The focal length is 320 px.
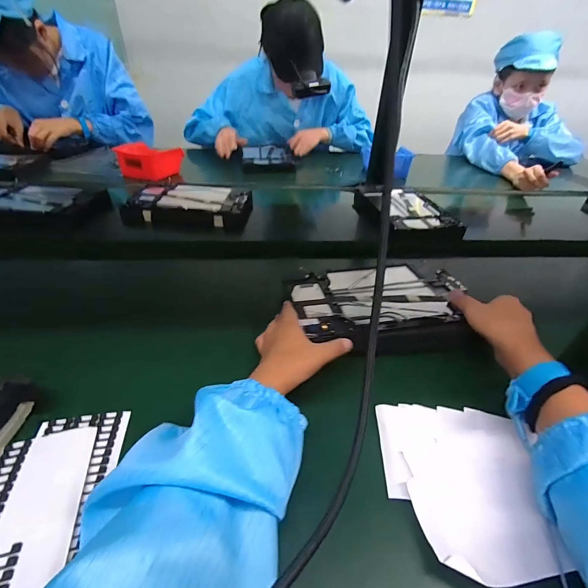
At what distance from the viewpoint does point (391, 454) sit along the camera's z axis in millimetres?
271

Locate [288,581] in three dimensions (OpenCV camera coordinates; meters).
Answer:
(-0.003, 0.126, 0.140)

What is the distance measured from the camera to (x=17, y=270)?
48.6cm

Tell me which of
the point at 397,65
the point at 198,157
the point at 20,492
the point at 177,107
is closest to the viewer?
the point at 20,492

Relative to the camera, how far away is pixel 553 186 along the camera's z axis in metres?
0.98

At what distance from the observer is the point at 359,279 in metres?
0.46

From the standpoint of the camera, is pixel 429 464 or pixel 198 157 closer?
pixel 429 464

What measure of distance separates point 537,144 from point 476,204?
0.888 ft

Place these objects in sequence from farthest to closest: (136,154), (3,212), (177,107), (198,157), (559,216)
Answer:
(177,107) > (198,157) > (559,216) > (136,154) > (3,212)

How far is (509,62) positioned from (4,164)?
1.52 meters

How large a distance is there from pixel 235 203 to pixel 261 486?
0.57m

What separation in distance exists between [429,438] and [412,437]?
0.63 inches

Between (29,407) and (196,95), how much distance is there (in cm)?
204.9

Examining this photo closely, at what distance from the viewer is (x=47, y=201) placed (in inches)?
25.24

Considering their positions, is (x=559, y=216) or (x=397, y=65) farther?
(x=559, y=216)

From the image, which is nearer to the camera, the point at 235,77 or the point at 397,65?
the point at 397,65

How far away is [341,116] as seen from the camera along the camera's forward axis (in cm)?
105.6

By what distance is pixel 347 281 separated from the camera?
45.1 cm

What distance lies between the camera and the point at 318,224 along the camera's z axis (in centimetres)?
111.7

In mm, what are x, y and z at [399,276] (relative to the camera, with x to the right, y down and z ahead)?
(156, -25, 470)

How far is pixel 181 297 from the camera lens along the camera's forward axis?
573 mm

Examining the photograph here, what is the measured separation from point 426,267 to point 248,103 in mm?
884

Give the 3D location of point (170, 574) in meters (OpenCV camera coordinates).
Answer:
(-0.060, 0.136, 0.155)
